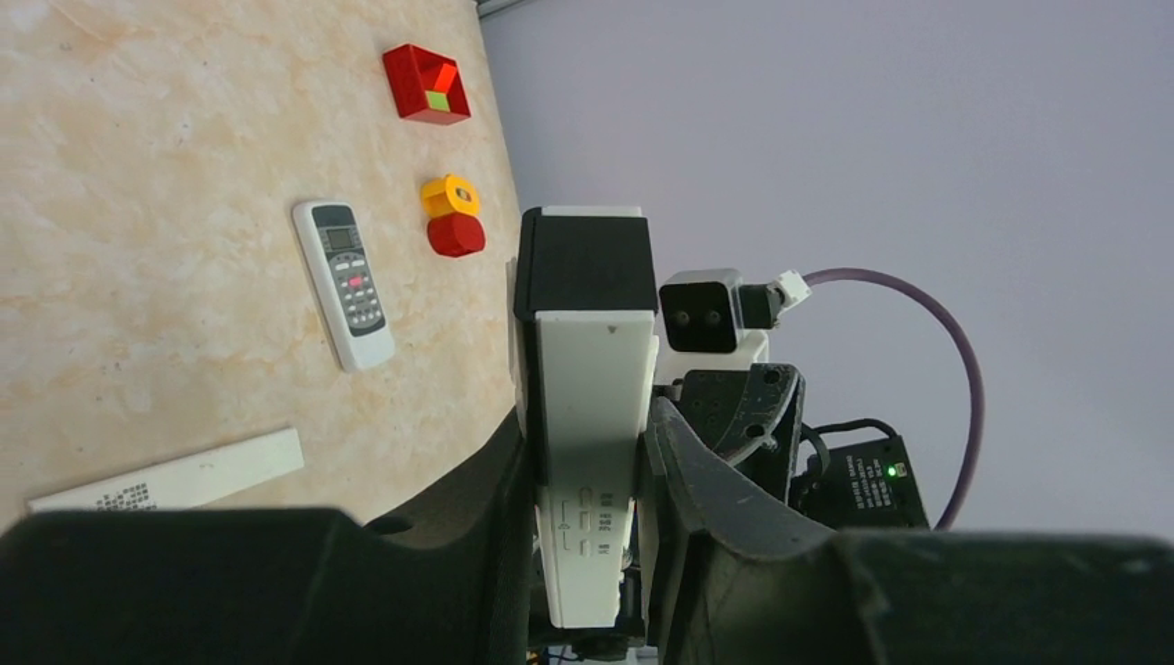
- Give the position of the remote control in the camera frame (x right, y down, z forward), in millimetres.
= (-206, -87, 451)
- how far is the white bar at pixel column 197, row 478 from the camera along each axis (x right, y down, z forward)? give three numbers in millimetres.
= (-227, 83, 336)
